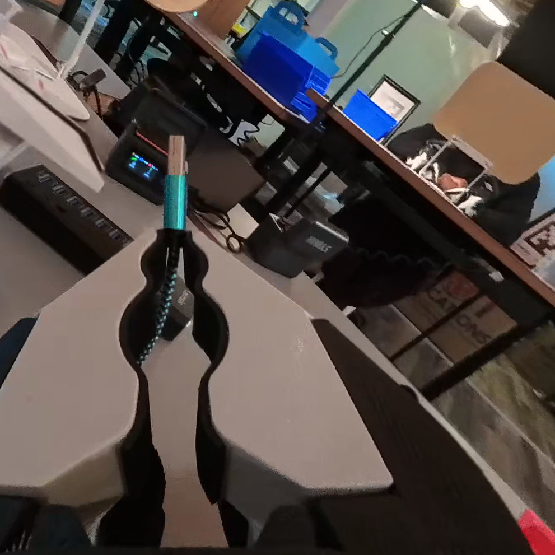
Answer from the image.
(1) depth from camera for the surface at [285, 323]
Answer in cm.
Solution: The depth is 9.7 centimeters.
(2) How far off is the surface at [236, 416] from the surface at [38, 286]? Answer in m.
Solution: Straight line: 0.237 meters.
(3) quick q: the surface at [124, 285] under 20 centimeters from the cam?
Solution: Yes.
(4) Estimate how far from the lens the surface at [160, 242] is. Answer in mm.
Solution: The surface at [160, 242] sits about 121 millimeters away.
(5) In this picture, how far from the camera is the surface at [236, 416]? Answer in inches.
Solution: Around 2.9 inches.
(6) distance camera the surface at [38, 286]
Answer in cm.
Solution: 26.1 centimeters from the camera.
